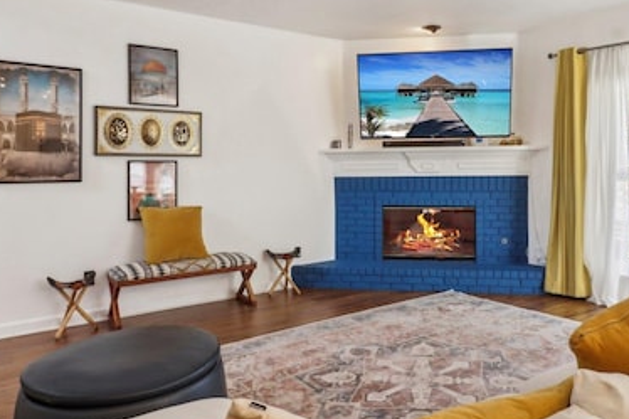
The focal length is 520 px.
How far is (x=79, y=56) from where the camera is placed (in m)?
4.10

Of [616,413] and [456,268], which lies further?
[456,268]

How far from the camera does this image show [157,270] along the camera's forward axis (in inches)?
162

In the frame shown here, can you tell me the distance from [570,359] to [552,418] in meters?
2.56

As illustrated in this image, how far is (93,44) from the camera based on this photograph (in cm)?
415

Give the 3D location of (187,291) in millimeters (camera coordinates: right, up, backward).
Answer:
(-1094, -712, -4669)

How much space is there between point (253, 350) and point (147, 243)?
4.78ft

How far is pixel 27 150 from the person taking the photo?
3944 millimetres

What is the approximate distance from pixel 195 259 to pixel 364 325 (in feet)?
4.89

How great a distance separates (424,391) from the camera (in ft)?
8.84

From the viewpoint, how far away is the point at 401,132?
5.22m

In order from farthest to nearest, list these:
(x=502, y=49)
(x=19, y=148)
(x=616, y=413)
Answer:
(x=502, y=49), (x=19, y=148), (x=616, y=413)

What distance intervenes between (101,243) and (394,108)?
2.97m

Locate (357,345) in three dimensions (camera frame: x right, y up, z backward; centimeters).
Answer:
(29, -89, -343)

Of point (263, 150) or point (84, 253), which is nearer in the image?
point (84, 253)

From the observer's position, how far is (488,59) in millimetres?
4928

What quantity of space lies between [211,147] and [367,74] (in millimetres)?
1747

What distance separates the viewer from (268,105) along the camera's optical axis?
5066 mm

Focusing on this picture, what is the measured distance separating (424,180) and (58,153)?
3.33 meters

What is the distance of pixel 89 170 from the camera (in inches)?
166

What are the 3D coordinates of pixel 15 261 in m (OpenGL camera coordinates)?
(-2.15, -0.37, -3.95)

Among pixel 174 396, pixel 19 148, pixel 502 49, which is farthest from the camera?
pixel 502 49

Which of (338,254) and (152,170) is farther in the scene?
(338,254)
